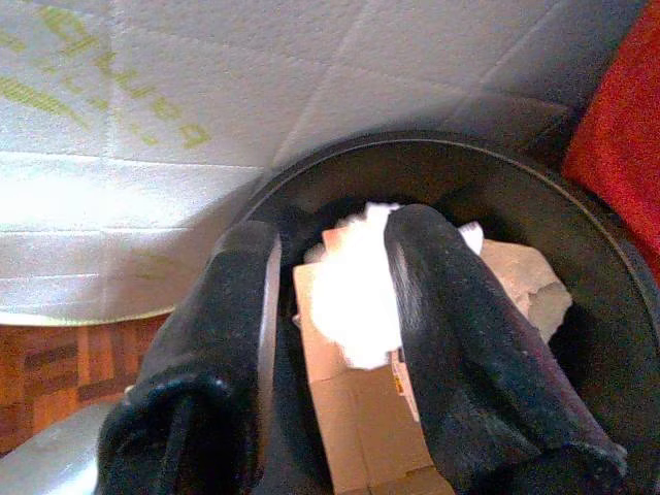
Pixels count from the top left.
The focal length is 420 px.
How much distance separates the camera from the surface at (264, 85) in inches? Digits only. 8.5
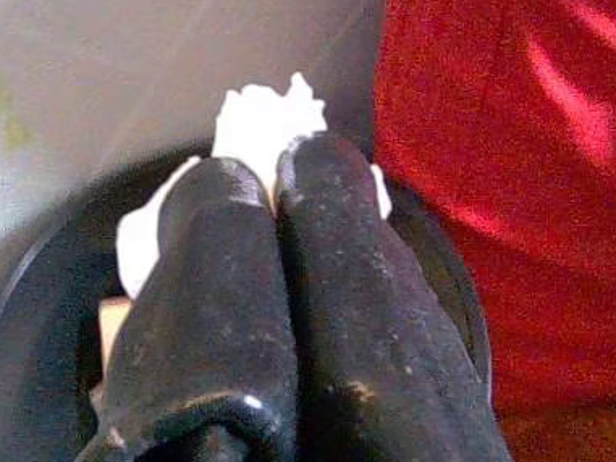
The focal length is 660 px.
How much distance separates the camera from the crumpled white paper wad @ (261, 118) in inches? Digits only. 3.9
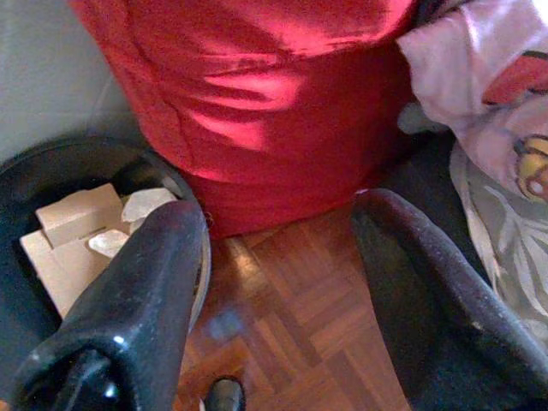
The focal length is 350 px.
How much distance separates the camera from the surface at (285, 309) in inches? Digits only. 26.2
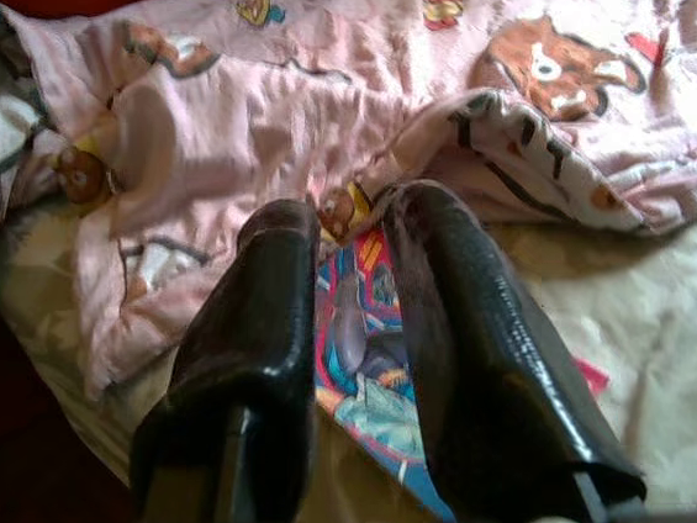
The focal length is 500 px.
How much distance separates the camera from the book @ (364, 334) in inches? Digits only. 14.0
